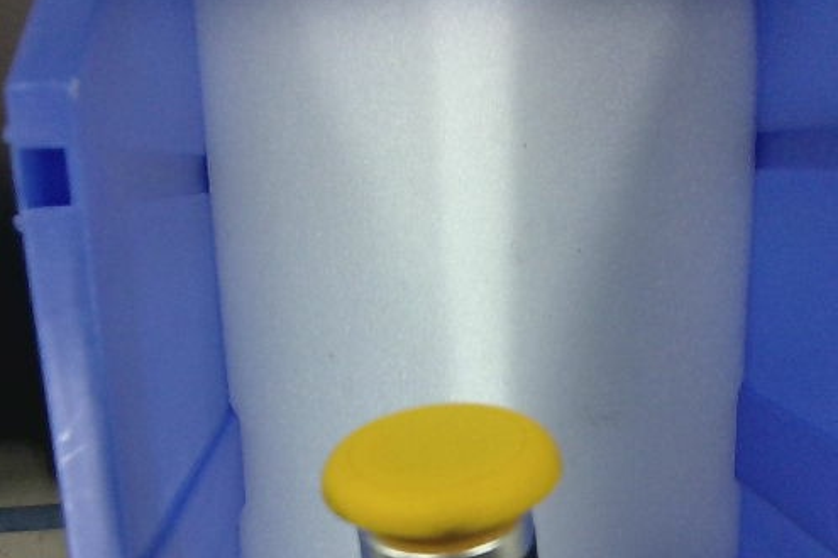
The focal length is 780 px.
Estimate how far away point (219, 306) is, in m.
0.25
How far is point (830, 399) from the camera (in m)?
0.22
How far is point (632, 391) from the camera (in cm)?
26.6
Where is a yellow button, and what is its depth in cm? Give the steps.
Location: (447, 472)
Endpoints: (324, 474), (559, 474)
Apparent size = 559 - 324 = 235 px
Actual size ≈ 4.1 cm
Depth = focal length × actual size / apparent size = 780 × 4.1 / 235 = 13.6 cm
